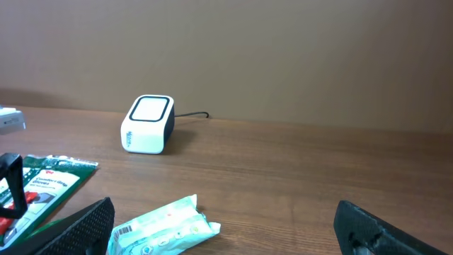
If the robot must leave behind whichever item appears nearer the top of the photo, which of the white barcode scanner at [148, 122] or the wipes packet at [173, 227] does it take?
the wipes packet
To push the white barcode scanner toward the gripper, which side of it should your hand go on, left or right, as seen from the camera?
left
For the white barcode scanner and the wipes packet at [173, 227] to be equally far from the camera by moving only the white barcode scanner, should the white barcode scanner go away from the camera or toward the camera?
toward the camera
Would the camera flash's light be stronger by the time it reached the wipes packet at [173, 227] than at the white barcode scanner?
yes
